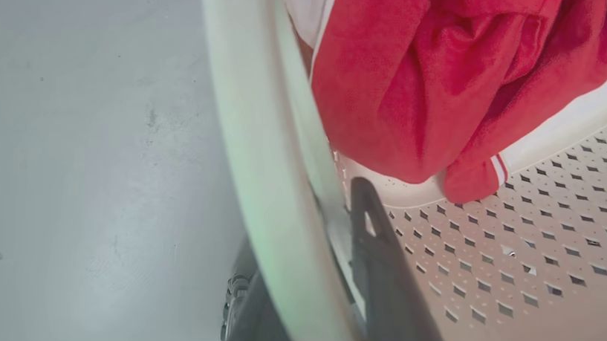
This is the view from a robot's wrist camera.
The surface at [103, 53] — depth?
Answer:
17.4in.
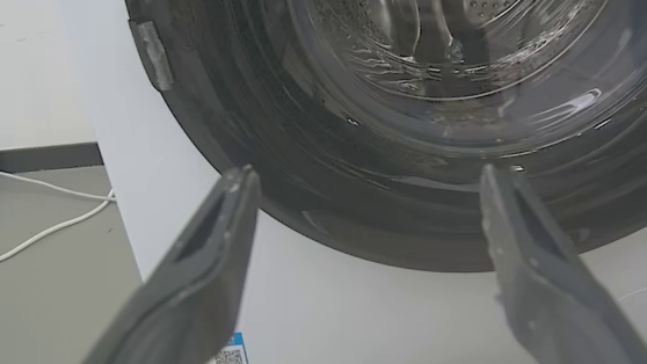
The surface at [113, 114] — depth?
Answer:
17.2in.
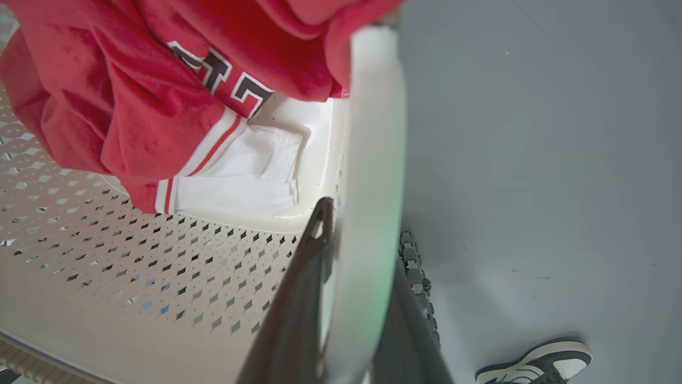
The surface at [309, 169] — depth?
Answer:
9.6in.
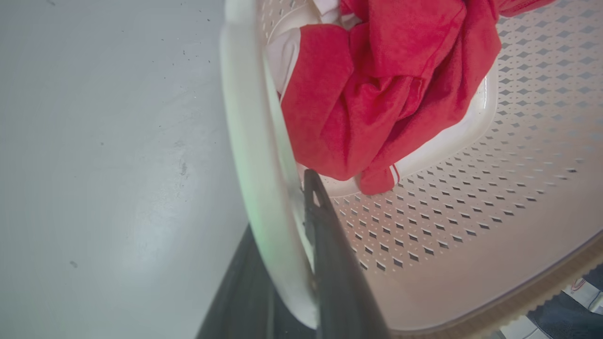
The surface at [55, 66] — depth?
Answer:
12.3in.
